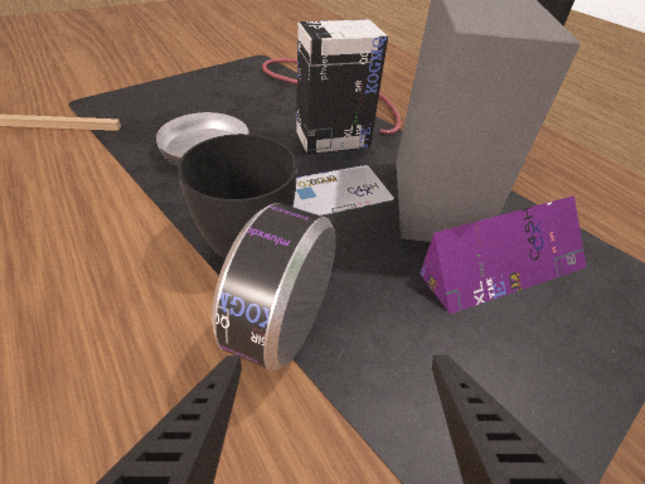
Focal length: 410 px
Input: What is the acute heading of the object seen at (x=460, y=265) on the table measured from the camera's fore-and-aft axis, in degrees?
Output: 65°.
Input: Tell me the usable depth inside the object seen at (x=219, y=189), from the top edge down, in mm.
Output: 63 millimetres.
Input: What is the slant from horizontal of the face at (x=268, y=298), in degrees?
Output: 45°.
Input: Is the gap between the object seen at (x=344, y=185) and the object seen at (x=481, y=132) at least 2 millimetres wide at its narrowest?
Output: Yes.
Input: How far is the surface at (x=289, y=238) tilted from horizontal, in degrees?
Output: 6°.
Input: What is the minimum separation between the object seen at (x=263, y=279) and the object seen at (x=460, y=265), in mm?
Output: 68 millimetres.
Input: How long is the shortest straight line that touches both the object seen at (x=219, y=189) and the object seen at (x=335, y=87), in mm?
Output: 87 millimetres.
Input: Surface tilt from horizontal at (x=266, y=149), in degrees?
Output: 88°.
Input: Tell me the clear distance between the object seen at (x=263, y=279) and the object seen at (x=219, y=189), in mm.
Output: 11 millimetres.
